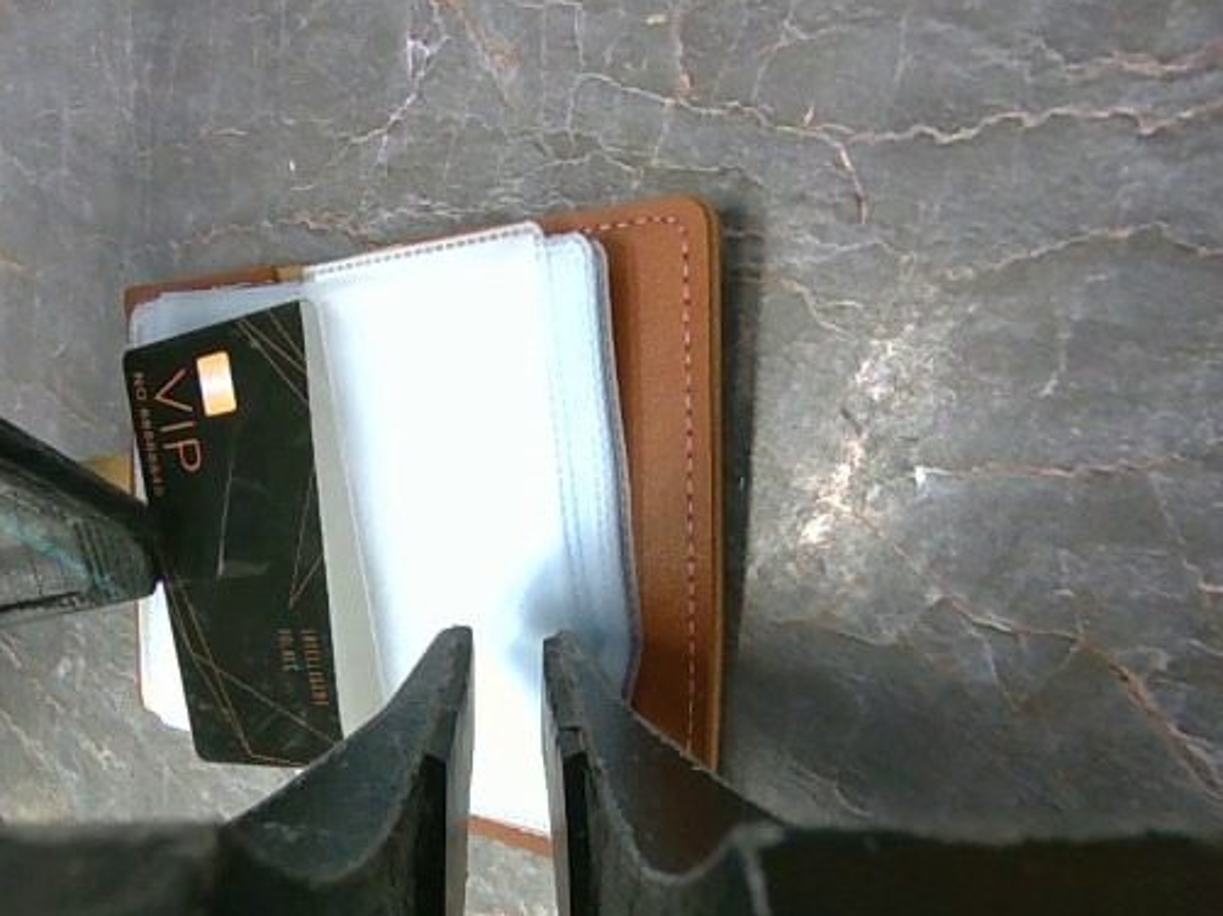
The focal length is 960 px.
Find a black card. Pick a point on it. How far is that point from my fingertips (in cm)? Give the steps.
Where the fingertips would meet: at (505, 652), depth ≈ 14.9 cm
Black card: at (218, 395), depth ≈ 17.8 cm
Forward = object depth − fingertip depth = 17.8 − 14.9 = 2.9 cm
Right of the fingertips ≈ -5.4 cm
Down from the fingertips ≈ -4.4 cm
Total distance = √(forward² + right² + down²) = √(2.9² + (-5.4)² + (-4.4)²) = 7.5 cm
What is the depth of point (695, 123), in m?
0.134
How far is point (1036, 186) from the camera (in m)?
0.108
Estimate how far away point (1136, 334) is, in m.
0.103
